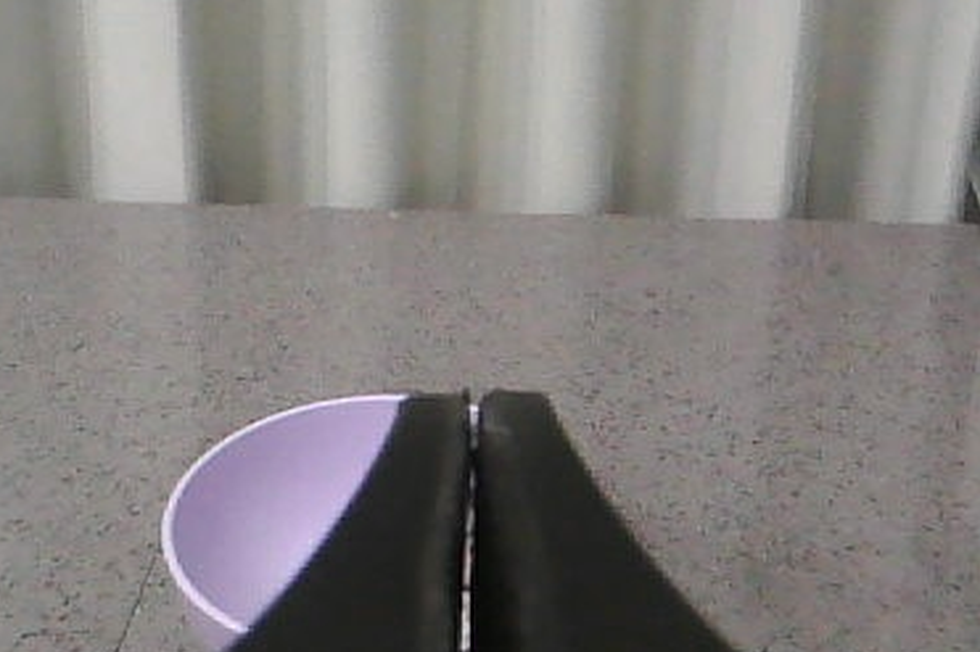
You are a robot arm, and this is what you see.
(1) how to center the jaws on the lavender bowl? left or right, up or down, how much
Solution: 67 millimeters to the left, 204 millimeters down
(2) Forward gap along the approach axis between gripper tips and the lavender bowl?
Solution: 264 millimeters
